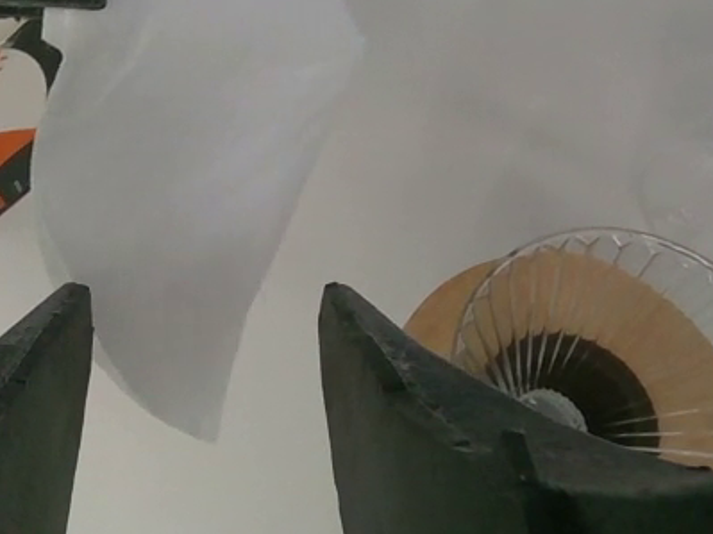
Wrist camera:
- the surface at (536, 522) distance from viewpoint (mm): 57
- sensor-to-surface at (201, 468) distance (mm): 391
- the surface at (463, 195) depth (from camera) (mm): 466
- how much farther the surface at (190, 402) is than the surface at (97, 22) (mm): 46
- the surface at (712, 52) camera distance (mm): 522
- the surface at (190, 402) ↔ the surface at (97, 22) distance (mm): 82
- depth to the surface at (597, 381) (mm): 285
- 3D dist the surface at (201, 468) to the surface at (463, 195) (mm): 214
